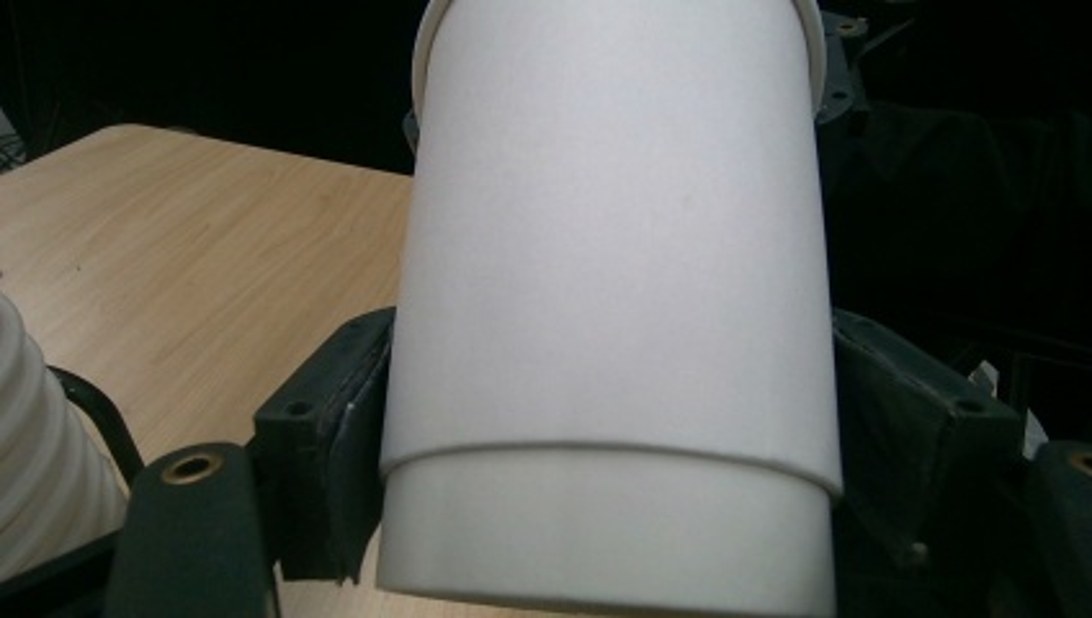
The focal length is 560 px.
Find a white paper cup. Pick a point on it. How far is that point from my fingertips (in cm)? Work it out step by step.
Where the fingertips would meet: at (594, 346), depth ≈ 11.4 cm
White paper cup: at (611, 469), depth ≈ 5.7 cm
Ahead = object depth - fingertip depth = 5.7 - 11.4 = -5.7 cm
Right of the fingertips ≈ -0.3 cm
Down from the fingertips ≈ 0.9 cm
Straight-line distance = sqrt(ahead^2 + right^2 + down^2) = sqrt((-5.7)^2 + (-0.3)^2 + 0.9^2) = 5.8 cm
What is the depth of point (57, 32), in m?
1.138
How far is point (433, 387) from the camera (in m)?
0.066
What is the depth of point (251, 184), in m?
0.489
